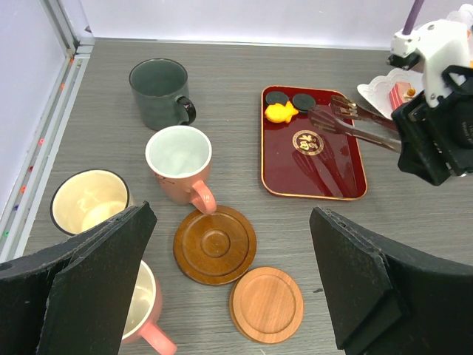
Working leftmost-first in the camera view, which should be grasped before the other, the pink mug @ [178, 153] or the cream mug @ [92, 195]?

The cream mug.

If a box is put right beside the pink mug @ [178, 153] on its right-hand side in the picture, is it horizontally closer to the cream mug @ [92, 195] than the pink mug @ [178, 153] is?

No.

